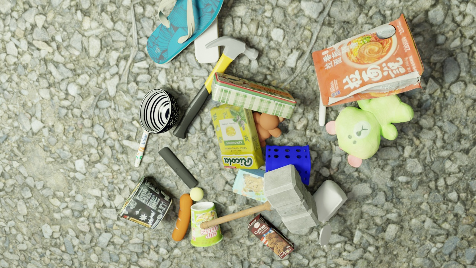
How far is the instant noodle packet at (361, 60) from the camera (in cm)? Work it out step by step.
Opposite edges: (318, 85), (418, 52)
True span ≈ 25.0 cm
Apparent span = √((418 − 318)² + (85 − 52)²) = 105 px
Focal length ≈ 340 px
Distance from the camera = focal length × true span ÷ apparent span = 340 × 25.0 ÷ 105 = 81.0 cm
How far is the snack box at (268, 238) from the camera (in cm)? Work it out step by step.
Opposite edges: (252, 219), (289, 253)
True span ≈ 14.9 cm
Apparent span = √((289 − 252)² + (253 − 219)²) = 50 px
Distance from the camera = focal length × true span ÷ apparent span = 340 × 14.9 ÷ 50 = 101.3 cm
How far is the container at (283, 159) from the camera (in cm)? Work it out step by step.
Opposite edges: (265, 165), (311, 165)
True span ≈ 12.2 cm
Apparent span = 311 − 265 = 46 px
Distance from the camera = focal length × true span ÷ apparent span = 340 × 12.2 ÷ 46 = 90.2 cm
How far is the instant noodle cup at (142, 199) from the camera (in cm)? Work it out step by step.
Opposite edges: (147, 178), (120, 217)
True span ≈ 13.7 cm
Apparent span = √((147 − 120)² + (217 − 178)²) = 47 px
Distance from the camera = focal length × true span ÷ apparent span = 340 × 13.7 ÷ 47 = 99.1 cm
